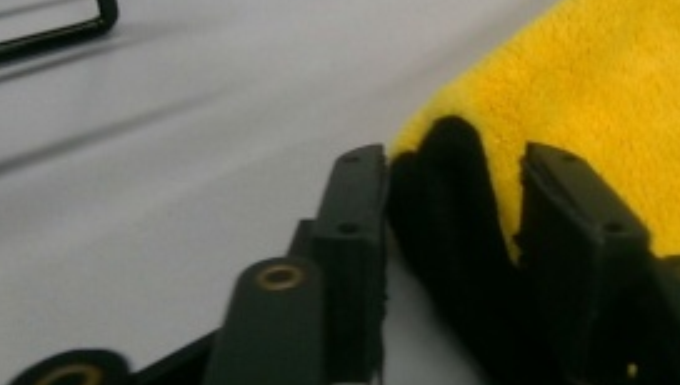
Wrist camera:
Prompt: Pixel 276,336 vs pixel 411,146, which is nearer the lens? Answer in JSON.
Response: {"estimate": "pixel 276,336"}

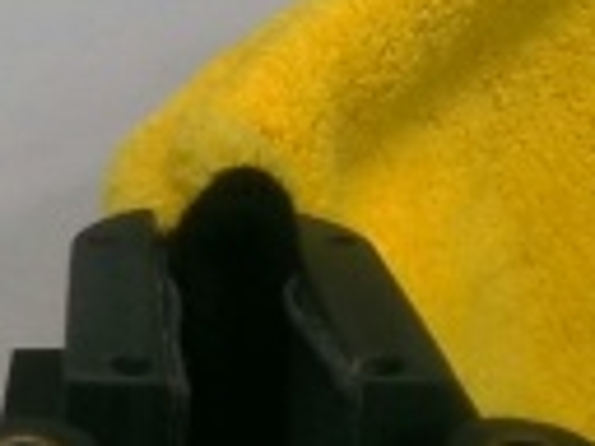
Prompt: Pixel 337,336 vs pixel 188,67, which is nearer the lens? Answer in JSON.
Response: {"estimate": "pixel 337,336"}

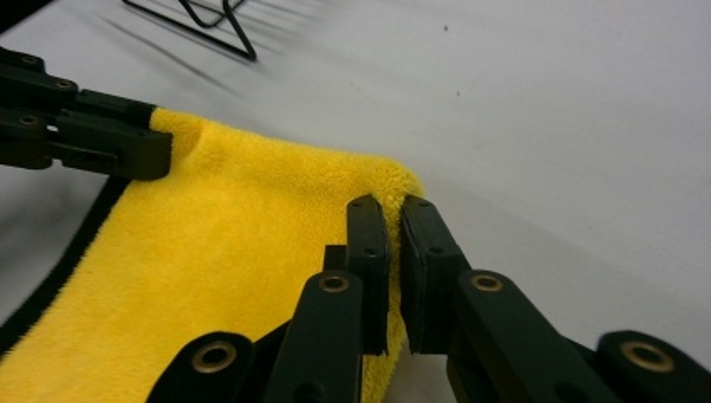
Prompt: Pixel 440,269 vs pixel 361,108, which is nearer the lens? Answer in JSON.
Response: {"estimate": "pixel 440,269"}

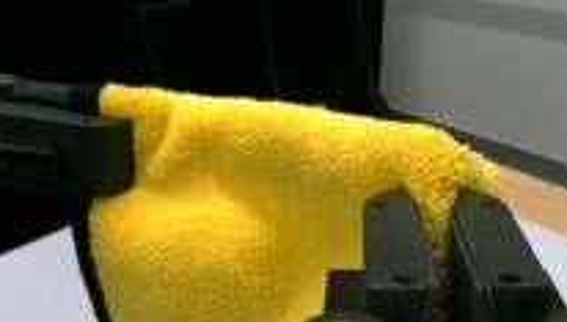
Prompt: Pixel 430,202 vs pixel 452,108, which is nearer the lens? Answer in JSON.
Response: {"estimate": "pixel 430,202"}

